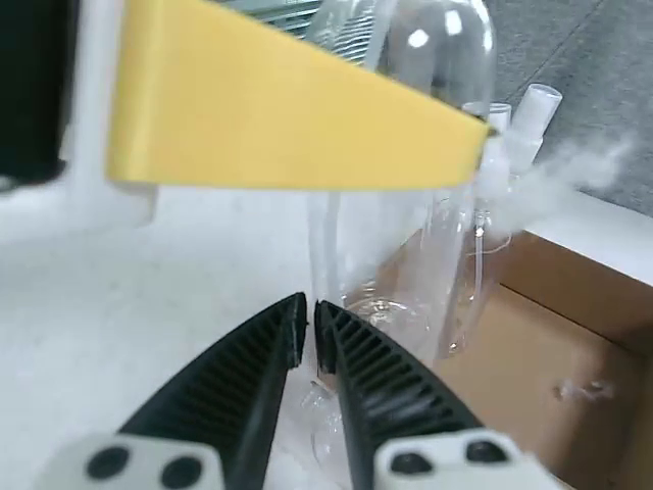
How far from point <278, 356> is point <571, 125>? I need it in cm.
roughly 39.2 cm
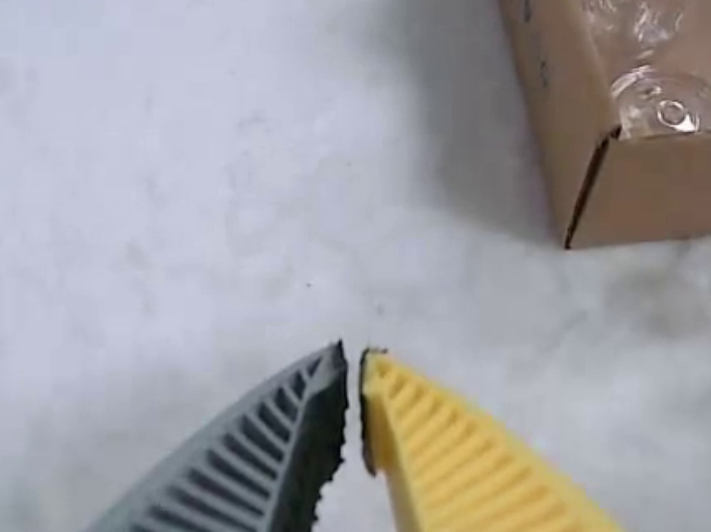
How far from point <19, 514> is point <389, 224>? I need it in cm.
roughly 10.9 cm
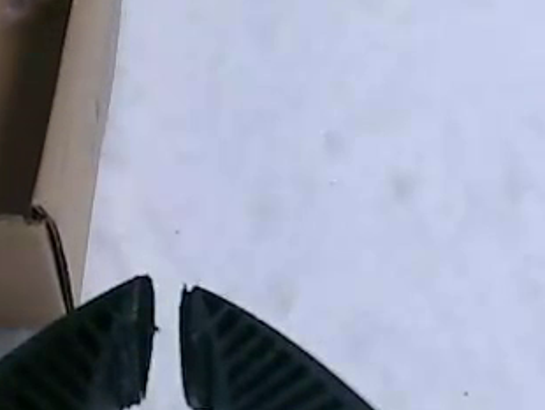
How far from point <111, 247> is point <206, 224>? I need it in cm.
roughly 2.4 cm
